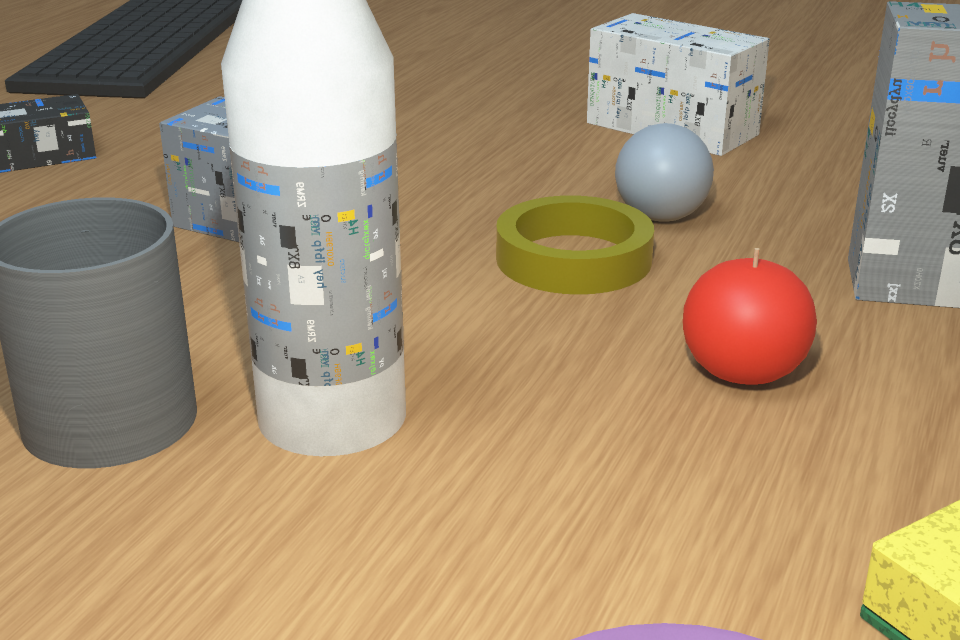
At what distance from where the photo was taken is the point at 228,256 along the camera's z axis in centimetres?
80.4

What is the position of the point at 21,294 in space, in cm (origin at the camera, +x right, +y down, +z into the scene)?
(-20.5, -1.1, 55.2)

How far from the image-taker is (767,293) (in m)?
0.62

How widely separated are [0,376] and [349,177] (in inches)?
10.20

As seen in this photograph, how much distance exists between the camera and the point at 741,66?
0.94 m

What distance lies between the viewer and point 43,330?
55.8 cm

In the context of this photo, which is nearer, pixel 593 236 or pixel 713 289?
pixel 713 289

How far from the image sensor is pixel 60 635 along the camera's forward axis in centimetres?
49.1

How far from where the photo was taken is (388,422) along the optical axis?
0.61 meters

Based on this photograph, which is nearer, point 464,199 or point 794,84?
point 464,199

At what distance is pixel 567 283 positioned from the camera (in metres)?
0.75

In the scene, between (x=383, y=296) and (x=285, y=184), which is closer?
(x=285, y=184)

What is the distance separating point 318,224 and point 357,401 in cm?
9.5

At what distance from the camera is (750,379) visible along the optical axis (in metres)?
0.64

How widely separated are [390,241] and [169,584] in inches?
7.11

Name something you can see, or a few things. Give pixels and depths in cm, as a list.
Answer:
- box [677,79]: 96.3 cm
- ball [664,172]: 81.0 cm

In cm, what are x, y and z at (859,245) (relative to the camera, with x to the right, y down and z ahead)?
(23.0, -4.5, 74.8)

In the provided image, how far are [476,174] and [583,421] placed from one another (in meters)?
0.35
